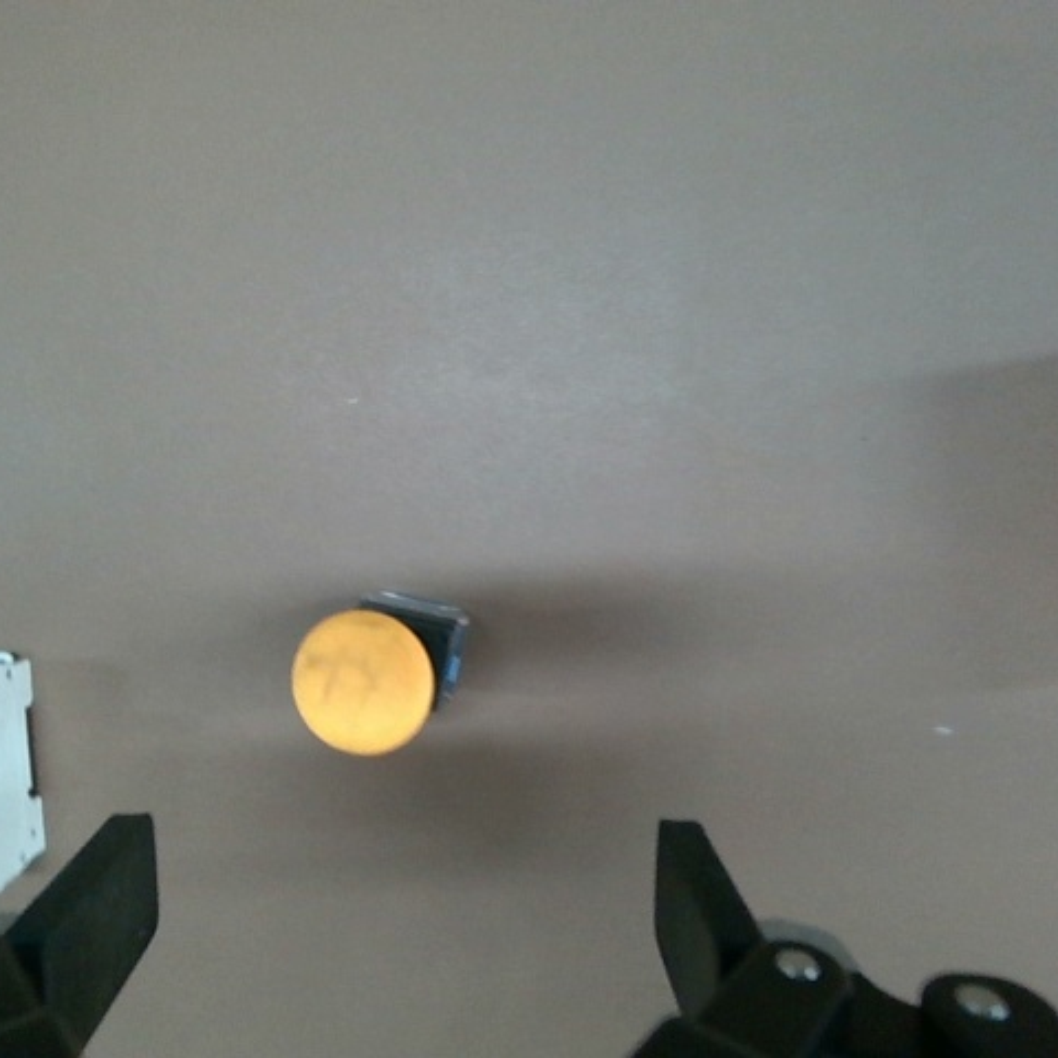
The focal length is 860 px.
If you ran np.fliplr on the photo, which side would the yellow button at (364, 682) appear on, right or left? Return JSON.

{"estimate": "right"}

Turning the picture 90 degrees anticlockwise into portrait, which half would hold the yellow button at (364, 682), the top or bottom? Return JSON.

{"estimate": "bottom"}

